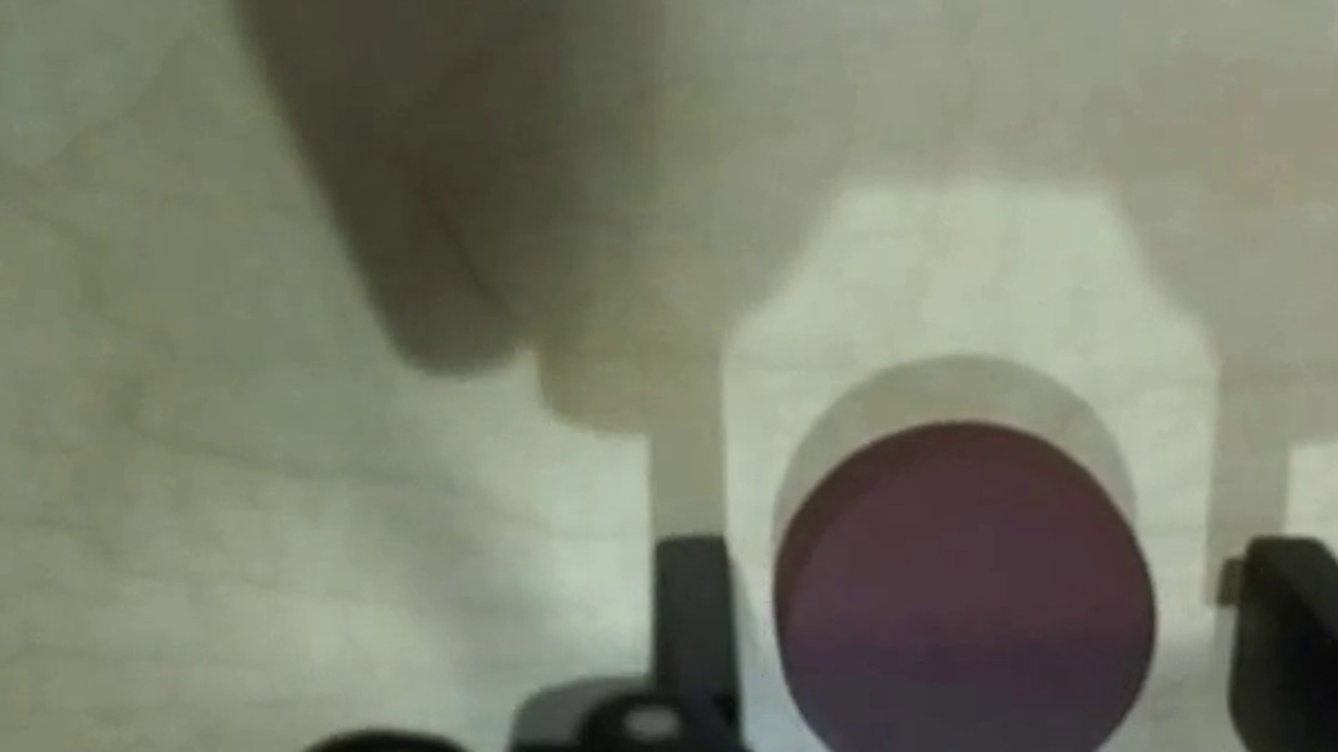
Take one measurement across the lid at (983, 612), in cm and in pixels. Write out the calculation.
Physical span ≈ 3.8 cm
Edges: (775, 612), (1154, 612)
Span in the image = 1154 - 775 = 379 px
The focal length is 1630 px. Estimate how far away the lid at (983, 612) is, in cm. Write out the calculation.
Distance = focal length × physical span / span in the image = 1630 × 3.8 / 379 = 16.3 cm
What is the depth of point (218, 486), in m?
0.176
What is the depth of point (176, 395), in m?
0.173
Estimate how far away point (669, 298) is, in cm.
17.1
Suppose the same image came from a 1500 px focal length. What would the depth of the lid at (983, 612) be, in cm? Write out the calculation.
Distance = focal length × physical span / span in the image = 1500 × 3.8 / 379 = 15.0 cm
